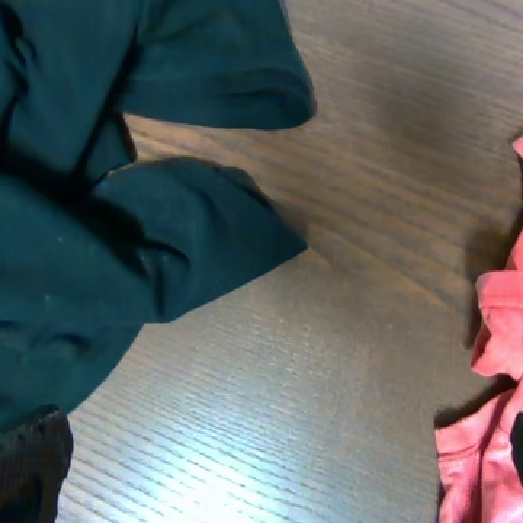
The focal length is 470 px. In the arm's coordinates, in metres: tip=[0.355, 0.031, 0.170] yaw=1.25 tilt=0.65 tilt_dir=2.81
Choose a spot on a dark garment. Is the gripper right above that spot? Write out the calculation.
Dark garment: pixel (9, 256)
Spot straight below the gripper: (288, 382)
Gap right in the picture ≈ -0.145 m
Gap up in the picture ≈ 0.065 m
Picture right, in the arm's axes = (cos(yaw), sin(yaw)) = (cos(1.25), sin(1.25)) = (0.315, 0.949)
Picture up, in the arm's axes = (-sin(yaw), cos(yaw)) = (-0.949, 0.315)
Move = gap right × picture right + gap up × picture up = -0.145 × (0.315, 0.949) + 0.065 × (-0.949, 0.315) = (-0.107, -0.117) m
Target = tip + move = (0.355, 0.031) + (-0.107, -0.117) = (0.248, -0.086) m
Length of the move = √((-0.107)² + (-0.117)²) = 0.159 m
Lined up (within 0.02 m)? 0.159 ≥ 0.02, so no
